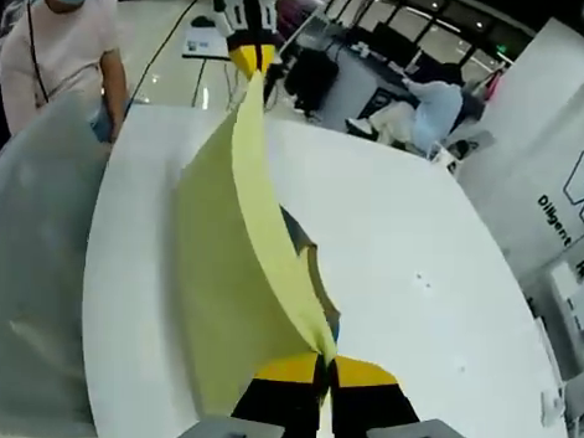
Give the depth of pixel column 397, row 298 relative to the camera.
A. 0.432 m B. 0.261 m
A
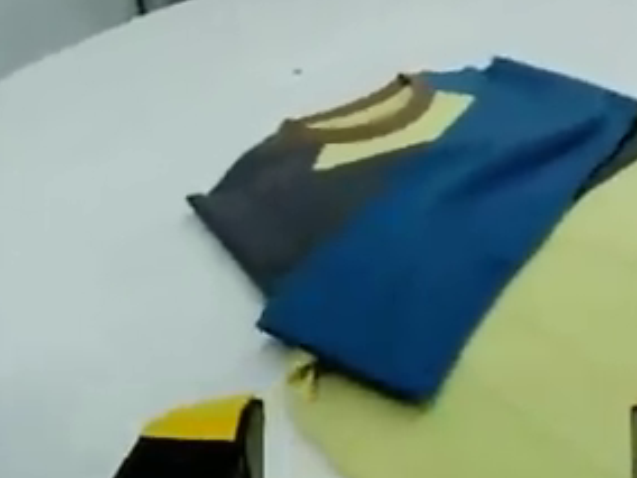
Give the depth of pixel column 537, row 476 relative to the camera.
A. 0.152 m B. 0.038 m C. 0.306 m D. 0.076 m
A
